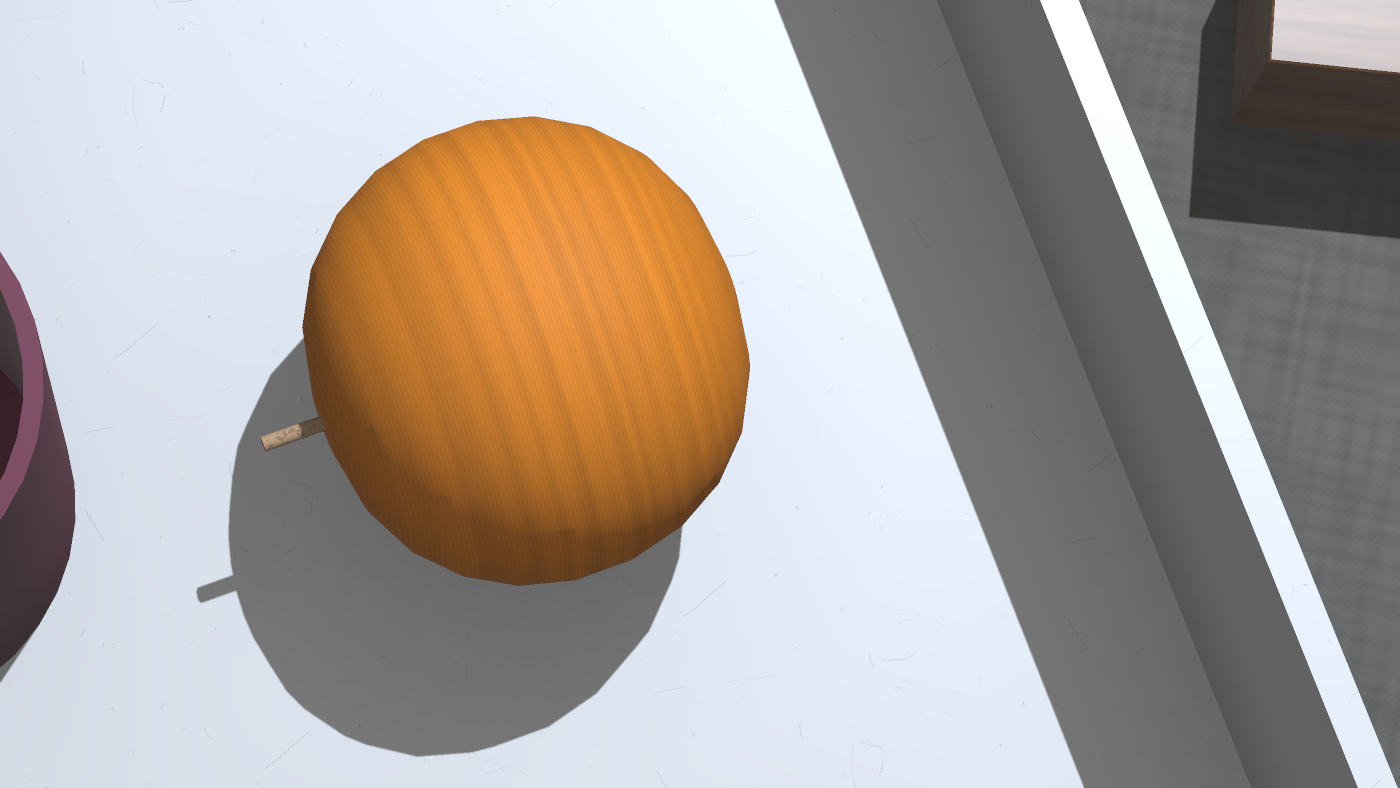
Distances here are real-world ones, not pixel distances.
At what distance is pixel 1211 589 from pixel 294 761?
153mm

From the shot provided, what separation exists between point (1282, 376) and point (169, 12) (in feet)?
0.653

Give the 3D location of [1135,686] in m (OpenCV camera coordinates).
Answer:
(0.073, 0.049, 0.868)

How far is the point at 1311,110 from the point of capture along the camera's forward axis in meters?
0.882

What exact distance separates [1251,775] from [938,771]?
2.05 inches

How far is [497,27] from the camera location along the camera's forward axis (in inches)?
34.87

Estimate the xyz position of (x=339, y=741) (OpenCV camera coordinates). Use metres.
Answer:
(-0.060, 0.057, 0.858)

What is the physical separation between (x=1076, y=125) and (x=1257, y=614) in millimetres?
82

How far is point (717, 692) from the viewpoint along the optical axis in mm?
863

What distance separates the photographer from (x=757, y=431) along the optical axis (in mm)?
873

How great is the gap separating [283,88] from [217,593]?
8.8 cm

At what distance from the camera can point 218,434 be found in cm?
86.7

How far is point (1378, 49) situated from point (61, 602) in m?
0.236

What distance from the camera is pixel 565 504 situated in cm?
80.7

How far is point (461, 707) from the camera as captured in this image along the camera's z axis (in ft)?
2.822

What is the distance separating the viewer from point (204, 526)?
2.834 feet

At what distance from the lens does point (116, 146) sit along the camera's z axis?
87.7cm

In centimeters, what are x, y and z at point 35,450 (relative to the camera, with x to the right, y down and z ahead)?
(-9.9, 0.8, 77.2)
